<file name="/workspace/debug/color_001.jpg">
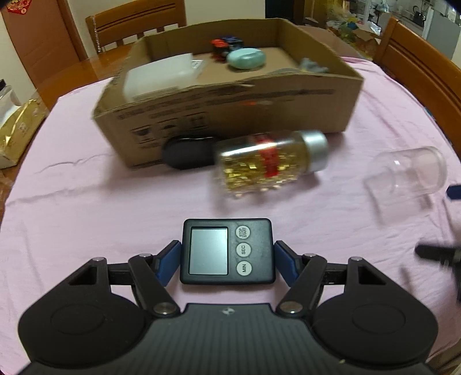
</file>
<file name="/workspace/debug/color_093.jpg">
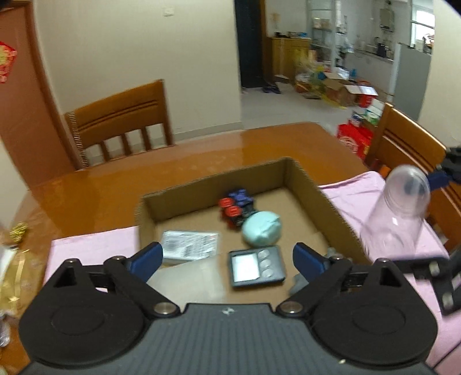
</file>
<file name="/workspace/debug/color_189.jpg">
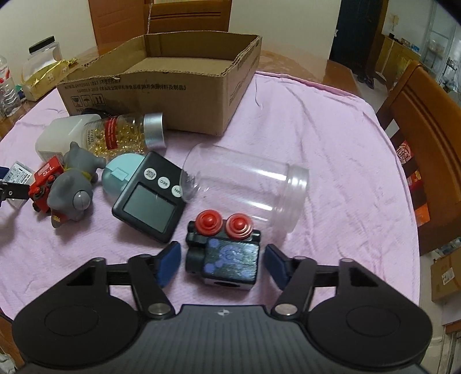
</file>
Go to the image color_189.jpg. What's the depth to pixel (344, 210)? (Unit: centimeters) The camera is 18.3 cm from pixel (344, 210).
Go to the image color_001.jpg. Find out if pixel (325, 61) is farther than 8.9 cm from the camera Yes
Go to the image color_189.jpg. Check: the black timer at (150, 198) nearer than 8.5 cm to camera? No
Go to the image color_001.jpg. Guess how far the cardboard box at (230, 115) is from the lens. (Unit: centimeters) Around 17.8 cm.
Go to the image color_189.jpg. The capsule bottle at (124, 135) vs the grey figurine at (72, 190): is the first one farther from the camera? Yes
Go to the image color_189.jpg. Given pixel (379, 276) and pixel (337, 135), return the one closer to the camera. pixel (379, 276)
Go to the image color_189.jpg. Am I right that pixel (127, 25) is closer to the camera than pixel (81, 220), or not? No
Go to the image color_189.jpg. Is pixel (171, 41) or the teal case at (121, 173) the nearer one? the teal case at (121, 173)
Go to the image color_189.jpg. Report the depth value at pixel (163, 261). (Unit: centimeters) Around 10.4 cm.
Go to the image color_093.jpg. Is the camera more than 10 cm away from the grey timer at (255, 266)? Yes
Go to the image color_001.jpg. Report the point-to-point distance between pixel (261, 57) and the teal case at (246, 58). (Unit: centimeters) About 2.5 cm.
